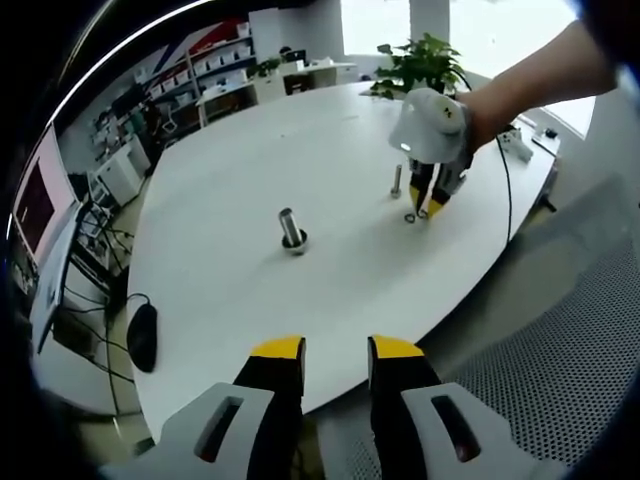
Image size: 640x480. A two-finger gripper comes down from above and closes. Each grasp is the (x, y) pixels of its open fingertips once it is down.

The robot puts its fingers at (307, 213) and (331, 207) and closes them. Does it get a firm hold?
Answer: No

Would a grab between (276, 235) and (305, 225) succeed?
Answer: Yes

